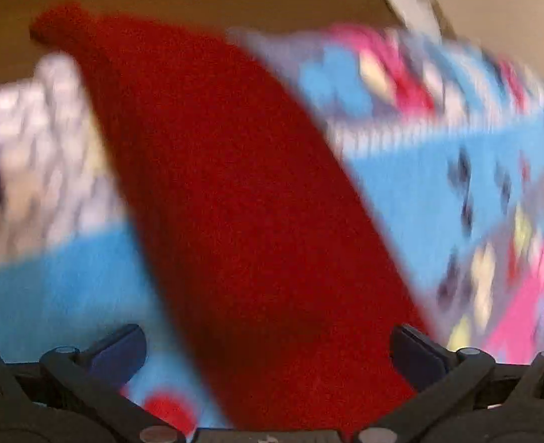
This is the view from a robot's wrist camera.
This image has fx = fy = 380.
Q1. Is the camera closer to the spot at 206,175 than to the spot at 376,87? Answer in JSON.
A1. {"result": true}

Q2. Looking at this photo, what's the depth of the spot at 150,154 in centimeters? Answer in JSON.
A2. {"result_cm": 14.7}

Q3. If I'm looking through this camera, how far away is the spot at 89,290 in centimeters? Answer in JSON.
A3. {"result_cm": 12.7}

Q4. What's the depth to the spot at 239,235 in centimeters? Answer in JSON.
A4. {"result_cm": 16.2}

Q5. Report the depth value at the spot at 467,154. In centimeters, please. Answer in JSON.
A5. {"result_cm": 33.2}

